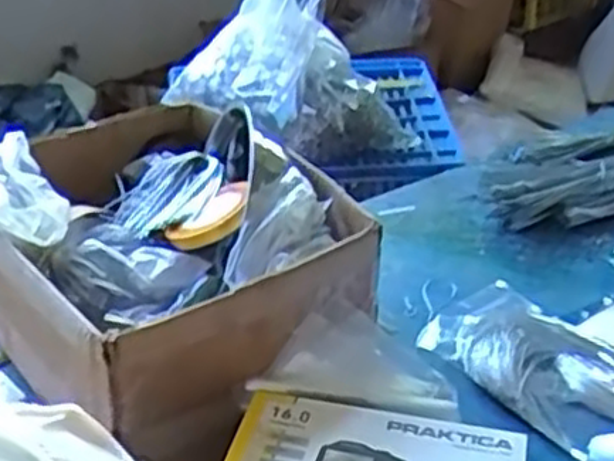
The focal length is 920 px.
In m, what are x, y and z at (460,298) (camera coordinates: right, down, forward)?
(0.174, 0.077, 1.032)

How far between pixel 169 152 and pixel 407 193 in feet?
1.409

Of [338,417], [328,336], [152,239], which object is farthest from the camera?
[152,239]

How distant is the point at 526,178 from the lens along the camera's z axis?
49.24 inches

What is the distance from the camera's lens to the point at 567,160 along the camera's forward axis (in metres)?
1.280

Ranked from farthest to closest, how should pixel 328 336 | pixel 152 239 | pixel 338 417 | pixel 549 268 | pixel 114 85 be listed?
1. pixel 114 85
2. pixel 549 268
3. pixel 152 239
4. pixel 328 336
5. pixel 338 417

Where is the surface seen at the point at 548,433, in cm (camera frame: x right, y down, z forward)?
(22.8, 19.2, 85.6)

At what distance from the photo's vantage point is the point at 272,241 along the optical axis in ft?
2.643

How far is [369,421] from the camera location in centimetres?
70.6

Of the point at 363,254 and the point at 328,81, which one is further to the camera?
the point at 328,81

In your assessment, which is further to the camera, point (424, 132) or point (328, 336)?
point (424, 132)

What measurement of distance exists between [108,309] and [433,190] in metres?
0.588

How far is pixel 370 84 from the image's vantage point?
148.6 cm

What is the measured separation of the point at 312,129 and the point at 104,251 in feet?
2.080

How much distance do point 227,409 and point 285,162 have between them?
9.83 inches

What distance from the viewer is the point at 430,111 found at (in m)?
1.650

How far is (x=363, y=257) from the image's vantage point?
82.3 cm

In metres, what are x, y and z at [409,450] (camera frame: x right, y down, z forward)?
(0.077, 0.166, 0.685)

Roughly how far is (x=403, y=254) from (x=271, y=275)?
35.6cm

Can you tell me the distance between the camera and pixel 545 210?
117.8 cm

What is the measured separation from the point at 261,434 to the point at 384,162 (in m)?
0.813

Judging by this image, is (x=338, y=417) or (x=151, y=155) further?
(x=151, y=155)

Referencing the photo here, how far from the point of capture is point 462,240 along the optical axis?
1169 mm
